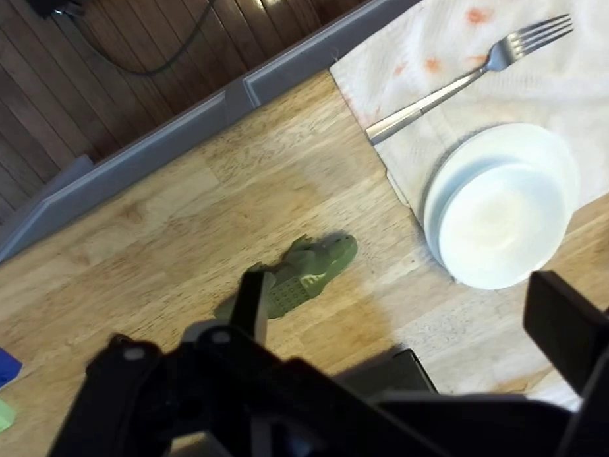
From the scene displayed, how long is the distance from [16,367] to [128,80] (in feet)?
3.16

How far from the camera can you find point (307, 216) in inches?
19.52

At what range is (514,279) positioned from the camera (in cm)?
51.9

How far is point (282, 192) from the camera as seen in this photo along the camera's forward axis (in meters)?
0.48

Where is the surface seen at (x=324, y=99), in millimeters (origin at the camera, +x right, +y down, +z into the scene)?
(19, -119, 448)

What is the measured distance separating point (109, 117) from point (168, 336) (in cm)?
96.7

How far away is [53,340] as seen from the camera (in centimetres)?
50.6

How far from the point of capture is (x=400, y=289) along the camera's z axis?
55.4 centimetres

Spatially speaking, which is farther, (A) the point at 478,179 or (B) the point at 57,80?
(B) the point at 57,80

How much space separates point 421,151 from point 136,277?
1.036 ft

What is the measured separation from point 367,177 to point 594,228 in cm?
29.9

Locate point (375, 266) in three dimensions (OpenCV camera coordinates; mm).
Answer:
(79, 42, 535)

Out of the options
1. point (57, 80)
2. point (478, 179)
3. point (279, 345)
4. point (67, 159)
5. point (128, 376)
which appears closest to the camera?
point (128, 376)

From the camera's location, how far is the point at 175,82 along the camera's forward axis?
130.8 centimetres

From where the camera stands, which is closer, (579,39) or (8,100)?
(579,39)

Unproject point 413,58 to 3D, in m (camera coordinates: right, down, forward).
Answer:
(0.100, -0.156, 0.443)

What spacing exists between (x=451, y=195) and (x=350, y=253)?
115 mm

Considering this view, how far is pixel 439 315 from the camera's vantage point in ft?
1.90

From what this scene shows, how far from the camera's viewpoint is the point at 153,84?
1299mm

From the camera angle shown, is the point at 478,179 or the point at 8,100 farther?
the point at 8,100

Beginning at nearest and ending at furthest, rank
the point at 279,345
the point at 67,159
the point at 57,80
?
the point at 279,345 < the point at 57,80 < the point at 67,159

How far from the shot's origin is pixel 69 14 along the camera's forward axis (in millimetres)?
1149

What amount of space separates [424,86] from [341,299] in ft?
0.80
